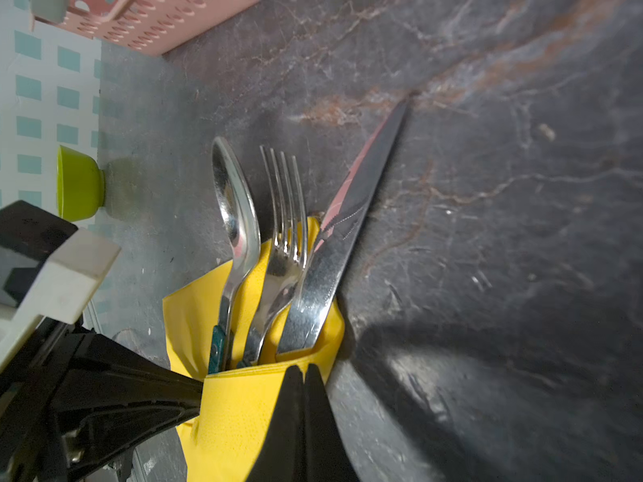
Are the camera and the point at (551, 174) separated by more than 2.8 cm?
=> yes
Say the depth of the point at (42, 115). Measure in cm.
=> The point at (42, 115) sits about 43.2 cm away.
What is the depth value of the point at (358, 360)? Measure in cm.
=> I'd say 10.5 cm.
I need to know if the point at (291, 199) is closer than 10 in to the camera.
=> yes
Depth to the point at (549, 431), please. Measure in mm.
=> The depth is 70 mm.
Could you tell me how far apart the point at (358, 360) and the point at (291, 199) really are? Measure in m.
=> It's about 0.068 m.
